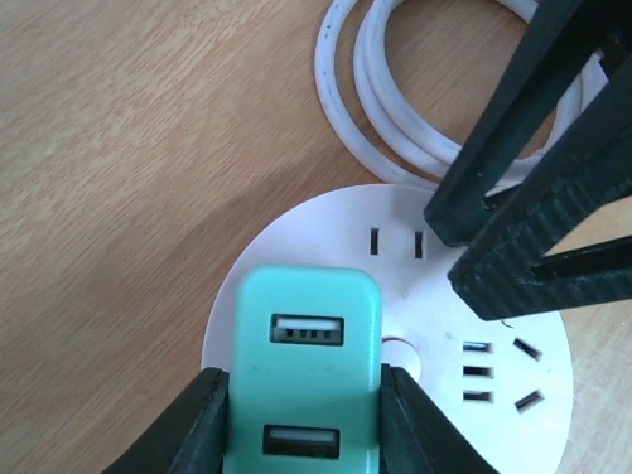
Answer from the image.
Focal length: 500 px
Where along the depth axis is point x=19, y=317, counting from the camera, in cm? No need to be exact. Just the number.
15
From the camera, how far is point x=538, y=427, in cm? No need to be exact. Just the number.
13
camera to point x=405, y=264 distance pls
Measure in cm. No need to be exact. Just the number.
14
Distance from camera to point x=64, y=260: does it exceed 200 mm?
No.
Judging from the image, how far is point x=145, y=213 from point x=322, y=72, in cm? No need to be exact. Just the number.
8
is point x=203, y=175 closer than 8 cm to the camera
No.
